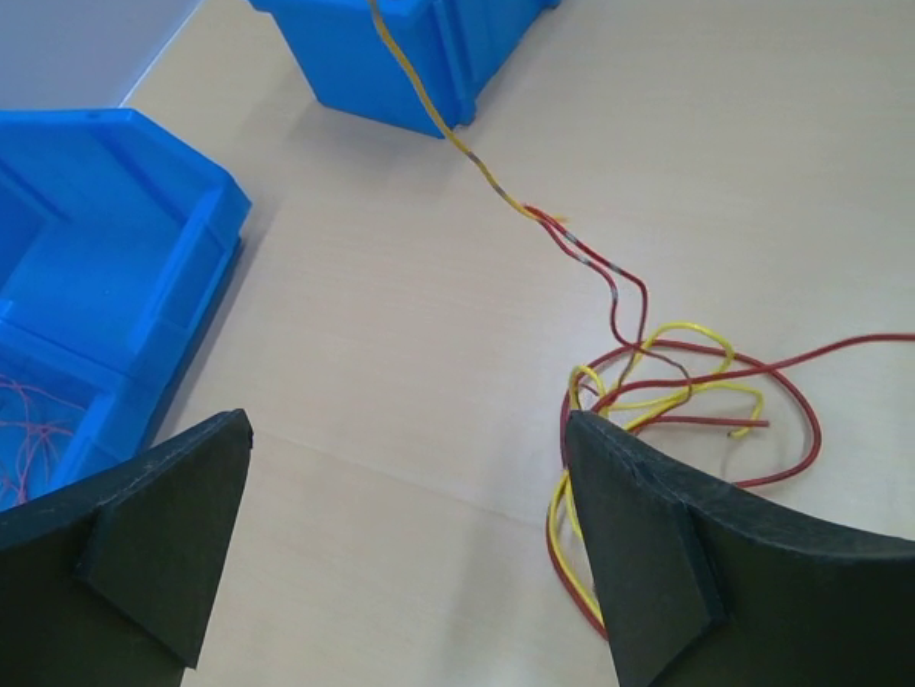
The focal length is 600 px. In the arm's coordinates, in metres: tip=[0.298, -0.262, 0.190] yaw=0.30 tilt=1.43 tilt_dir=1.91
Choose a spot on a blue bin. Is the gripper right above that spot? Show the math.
Blue bin: pixel (458, 29)
Spot straight below the gripper: (518, 561)
Offset right in the image ≈ -0.001 m
Offset up in the image ≈ 0.315 m
Image right, in the arm's axes = (cos(yaw), sin(yaw)) = (cos(0.30), sin(0.30)) = (0.955, 0.296)
Image up, in the arm's axes = (-sin(yaw), cos(yaw)) = (-0.296, 0.955)
Move = offset right · image right + offset up · image up = -0.001 · (0.955, 0.296) + 0.315 · (-0.296, 0.955) = (-0.094, 0.301) m
Goal = tip + move = (0.298, -0.262) + (-0.094, 0.301) = (0.204, 0.039) m
Length of the move = √((-0.094)² + 0.301²) = 0.315 m
Lined up (within 0.02 m)? 0.315 ≥ 0.02, so no
